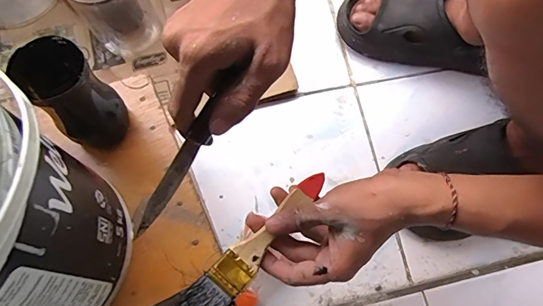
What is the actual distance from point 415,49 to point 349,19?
10.4cm

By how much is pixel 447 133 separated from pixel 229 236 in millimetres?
316

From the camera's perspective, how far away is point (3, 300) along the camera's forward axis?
0.809 feet

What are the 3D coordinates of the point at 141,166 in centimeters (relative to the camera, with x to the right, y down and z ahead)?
(-12.5, 1.3, 41.5)

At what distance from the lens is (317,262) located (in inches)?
12.99

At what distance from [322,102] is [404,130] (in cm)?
12.1

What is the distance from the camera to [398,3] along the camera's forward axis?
555 millimetres

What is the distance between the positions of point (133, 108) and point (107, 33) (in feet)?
0.777

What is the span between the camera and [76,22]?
25.37 inches

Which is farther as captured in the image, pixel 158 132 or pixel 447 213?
pixel 158 132

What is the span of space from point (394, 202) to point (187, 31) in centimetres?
18.7

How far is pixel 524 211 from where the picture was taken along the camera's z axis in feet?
0.955

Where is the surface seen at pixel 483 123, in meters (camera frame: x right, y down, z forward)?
(0.282, -0.040, 0.518)

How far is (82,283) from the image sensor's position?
12.23 inches

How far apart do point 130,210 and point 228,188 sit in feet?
0.531

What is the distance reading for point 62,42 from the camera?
0.358 metres

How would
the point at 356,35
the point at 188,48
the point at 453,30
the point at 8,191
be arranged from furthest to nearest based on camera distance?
the point at 356,35 → the point at 453,30 → the point at 188,48 → the point at 8,191

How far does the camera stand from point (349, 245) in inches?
12.31

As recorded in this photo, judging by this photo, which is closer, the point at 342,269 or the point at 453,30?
the point at 342,269

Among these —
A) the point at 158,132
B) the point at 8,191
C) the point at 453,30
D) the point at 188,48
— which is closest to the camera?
the point at 8,191

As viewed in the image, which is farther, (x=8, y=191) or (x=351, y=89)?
(x=351, y=89)

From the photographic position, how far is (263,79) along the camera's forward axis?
27.2cm

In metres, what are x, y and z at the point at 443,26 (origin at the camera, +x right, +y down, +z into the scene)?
(0.229, -0.168, 0.524)
